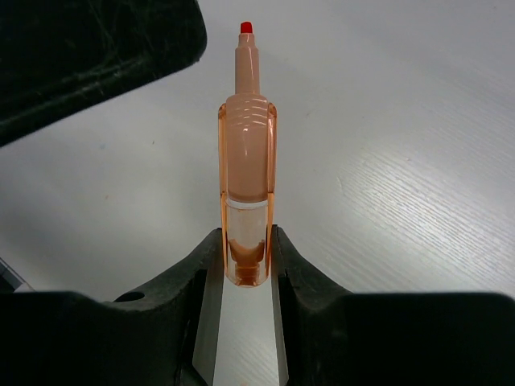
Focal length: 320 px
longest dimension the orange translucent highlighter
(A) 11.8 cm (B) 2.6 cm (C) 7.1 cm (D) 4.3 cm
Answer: (A)
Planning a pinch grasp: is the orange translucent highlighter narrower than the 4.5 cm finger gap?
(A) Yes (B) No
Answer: (A)
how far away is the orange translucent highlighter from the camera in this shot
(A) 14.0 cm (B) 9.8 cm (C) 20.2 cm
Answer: (A)
